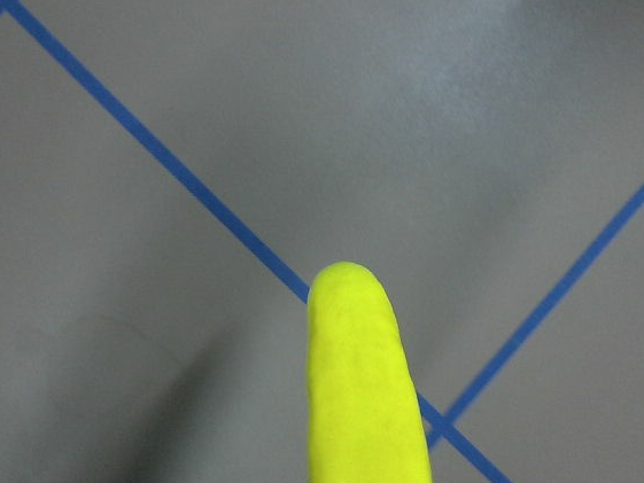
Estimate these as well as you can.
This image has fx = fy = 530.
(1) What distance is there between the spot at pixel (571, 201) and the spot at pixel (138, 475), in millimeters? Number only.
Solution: 354
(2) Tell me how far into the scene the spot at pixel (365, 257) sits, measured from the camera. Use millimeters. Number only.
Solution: 367
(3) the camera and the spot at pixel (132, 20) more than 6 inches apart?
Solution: yes
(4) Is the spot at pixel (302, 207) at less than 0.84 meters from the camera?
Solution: yes
